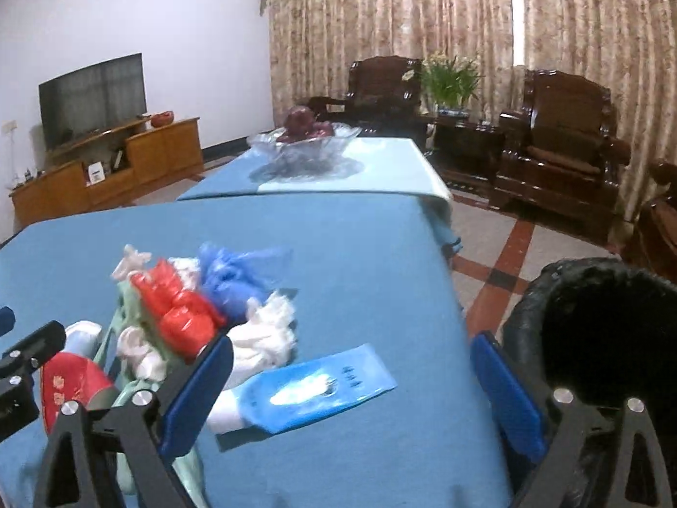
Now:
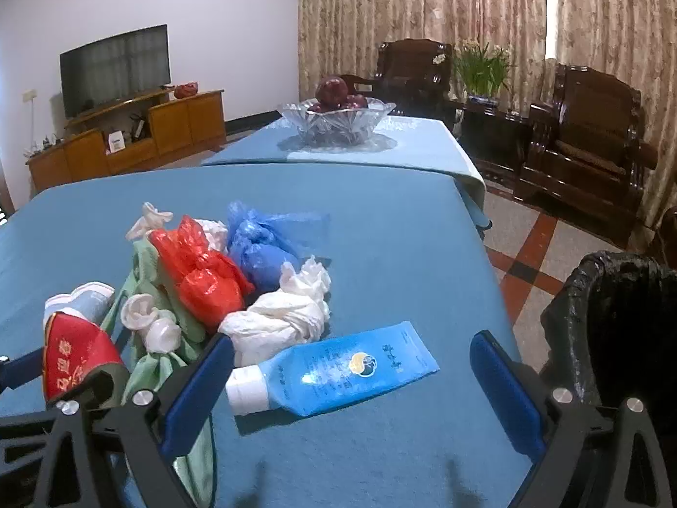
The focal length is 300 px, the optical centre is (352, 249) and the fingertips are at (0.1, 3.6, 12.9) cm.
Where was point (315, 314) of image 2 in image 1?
[280, 343]
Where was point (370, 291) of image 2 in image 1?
[332, 317]
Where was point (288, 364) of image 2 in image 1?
[258, 388]
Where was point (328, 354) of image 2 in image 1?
[294, 377]
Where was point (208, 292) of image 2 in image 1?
[185, 328]
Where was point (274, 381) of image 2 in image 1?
[246, 403]
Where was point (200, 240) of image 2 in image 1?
[175, 281]
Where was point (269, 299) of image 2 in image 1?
[239, 331]
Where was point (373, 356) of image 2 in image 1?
[334, 377]
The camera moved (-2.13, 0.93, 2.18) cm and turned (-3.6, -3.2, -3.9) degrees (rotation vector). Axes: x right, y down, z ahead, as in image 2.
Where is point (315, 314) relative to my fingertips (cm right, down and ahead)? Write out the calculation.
In image 1: (280, 343)
Lens distortion: too large to triangulate
Depth by eye ≈ 18.7 cm
Right of the camera = (x - centre x) * depth / focal length = (315 - 352) * 18.7 / 300 = -2.3 cm
Down from the camera = (y - centre y) * depth / focal length = (314 - 249) * 18.7 / 300 = 4.1 cm
Offset = (right, down, depth) - fingertips = (-2.3, 4.1, 18.7) - (0.1, 3.6, 12.9) = (-2.4, 0.5, 5.8) cm
Would closing now pinch that exact spot? no
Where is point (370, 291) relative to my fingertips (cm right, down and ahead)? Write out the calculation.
In image 1: (332, 317)
Lens distortion: small
Corrected for the turn = (332, 317) rotated by (3.6, 3.2, 3.9) degrees = (345, 296)
Shift in x = 345 - 370 = -25 px
Pixels from centre = 345 - 352 = -7 px
Depth = (focal length * move right - pixels from centre * move ahead) / shift = (300 * (-2.13) - (-7) * 2.18) / (-25) = (-639 - (-15.26)) / (-25) = -623.74 / (-25) = 24.9 cm
Right of the camera = (x - centre x) * depth / focal length = (370 - 352) * 24.9 / 300 = 1.5 cm
Down from the camera = (y - centre y) * depth / focal length = (291 - 249) * 24.9 / 300 = 3.5 cm
Offset = (right, down, depth) - fingertips = (1.5, 3.5, 24.9) - (0.1, 3.6, 12.9) = (1.4, -0.1, 12.0) cm
Would closing now pinch that exact spot? no
